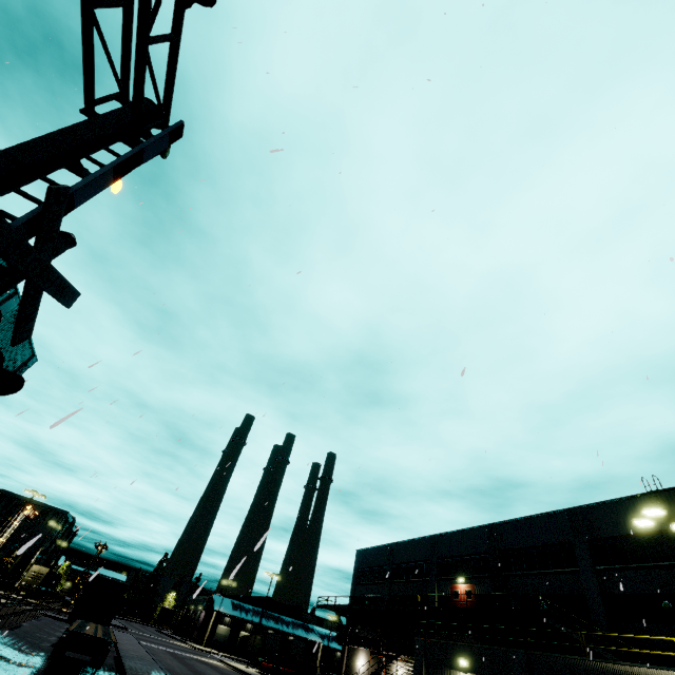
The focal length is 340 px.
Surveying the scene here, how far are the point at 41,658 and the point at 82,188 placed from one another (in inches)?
1007

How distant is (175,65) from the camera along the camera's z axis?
19.0 feet

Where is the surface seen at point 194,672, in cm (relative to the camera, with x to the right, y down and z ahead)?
(-1145, 2684, 2705)

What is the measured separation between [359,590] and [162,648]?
2448cm

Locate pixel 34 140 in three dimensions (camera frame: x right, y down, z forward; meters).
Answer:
(-4.16, -2.70, 4.63)

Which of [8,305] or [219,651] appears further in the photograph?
[219,651]

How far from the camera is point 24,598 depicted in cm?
5144

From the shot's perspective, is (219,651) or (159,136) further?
(219,651)

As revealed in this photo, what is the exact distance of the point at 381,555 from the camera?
145 feet

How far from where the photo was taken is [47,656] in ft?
60.0

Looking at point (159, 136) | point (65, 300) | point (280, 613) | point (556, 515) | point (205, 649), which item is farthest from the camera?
point (280, 613)

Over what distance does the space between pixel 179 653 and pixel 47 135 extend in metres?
55.6

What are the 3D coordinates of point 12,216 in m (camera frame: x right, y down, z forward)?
(-4.39, -1.63, 4.55)

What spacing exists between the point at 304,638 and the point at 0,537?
2553 inches

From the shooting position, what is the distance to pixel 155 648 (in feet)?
124

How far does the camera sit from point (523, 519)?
2978 centimetres

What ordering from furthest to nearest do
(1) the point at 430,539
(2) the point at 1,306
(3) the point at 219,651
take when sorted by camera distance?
(3) the point at 219,651
(1) the point at 430,539
(2) the point at 1,306

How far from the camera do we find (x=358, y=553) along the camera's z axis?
159 feet

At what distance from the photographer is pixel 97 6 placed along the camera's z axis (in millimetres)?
4820

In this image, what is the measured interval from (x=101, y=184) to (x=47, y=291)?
1.41m

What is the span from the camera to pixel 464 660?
2017 centimetres

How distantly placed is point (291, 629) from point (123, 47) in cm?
9288

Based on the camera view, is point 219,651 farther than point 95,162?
Yes
